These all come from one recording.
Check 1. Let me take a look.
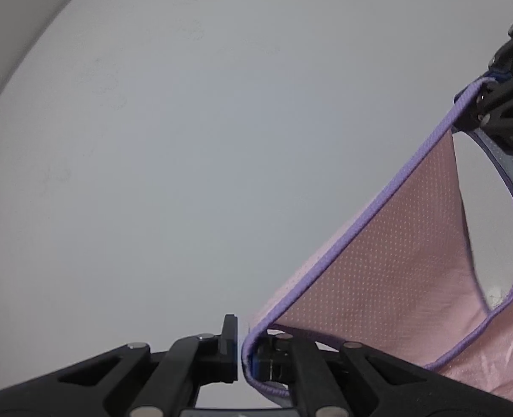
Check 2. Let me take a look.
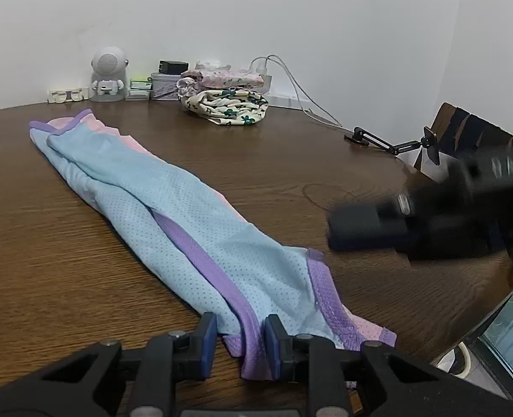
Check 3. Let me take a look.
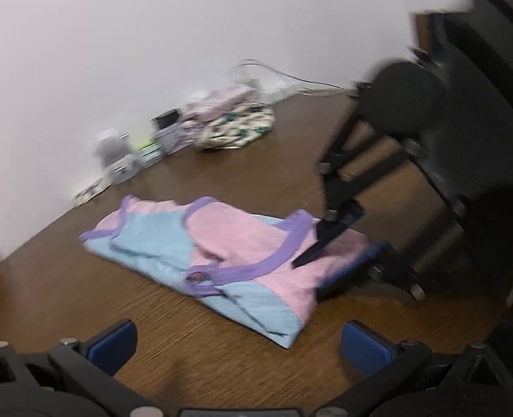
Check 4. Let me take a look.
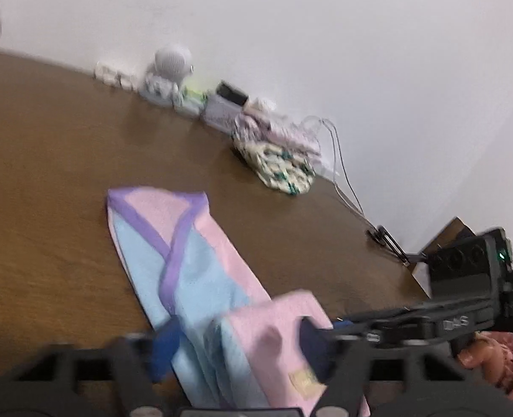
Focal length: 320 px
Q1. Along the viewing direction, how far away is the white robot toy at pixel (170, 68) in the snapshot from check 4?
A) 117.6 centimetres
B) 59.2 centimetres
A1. B

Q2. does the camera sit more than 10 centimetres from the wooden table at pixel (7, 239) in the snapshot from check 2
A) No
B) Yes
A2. B

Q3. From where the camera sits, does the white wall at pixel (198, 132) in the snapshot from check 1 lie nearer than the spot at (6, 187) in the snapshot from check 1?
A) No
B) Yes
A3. B

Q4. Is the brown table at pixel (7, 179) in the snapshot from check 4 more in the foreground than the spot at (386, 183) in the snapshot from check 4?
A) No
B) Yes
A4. B

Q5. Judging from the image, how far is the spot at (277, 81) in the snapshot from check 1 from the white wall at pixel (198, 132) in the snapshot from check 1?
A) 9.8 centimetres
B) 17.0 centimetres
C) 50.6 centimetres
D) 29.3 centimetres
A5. B

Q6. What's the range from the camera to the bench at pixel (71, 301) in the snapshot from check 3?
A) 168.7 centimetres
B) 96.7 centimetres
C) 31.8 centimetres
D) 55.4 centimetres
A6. C

